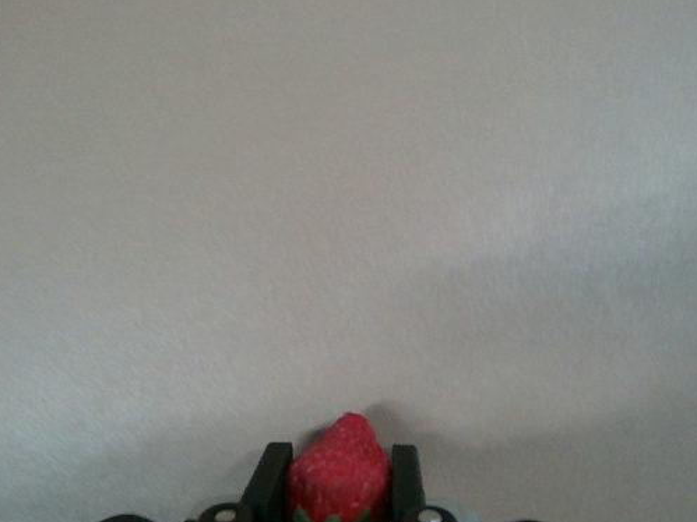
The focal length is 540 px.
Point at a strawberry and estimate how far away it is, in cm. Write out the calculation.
Location: (340, 478)
Edges: (287, 486), (390, 486)
Apparent size = 390 - 287 = 103 px
Actual size ≈ 2.7 cm
Distance = focal length * actual size / apparent size = 540 * 2.7 / 103 = 14.2 cm
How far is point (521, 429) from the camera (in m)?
0.164
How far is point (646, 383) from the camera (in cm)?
16.4
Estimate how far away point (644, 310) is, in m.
0.167
